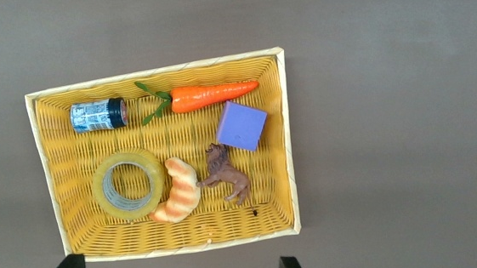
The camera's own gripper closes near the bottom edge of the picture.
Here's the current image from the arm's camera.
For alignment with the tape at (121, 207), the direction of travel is left.
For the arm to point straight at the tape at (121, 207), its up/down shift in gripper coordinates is 8.5 centimetres down.
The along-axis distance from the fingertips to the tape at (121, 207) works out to 36.6 centimetres.
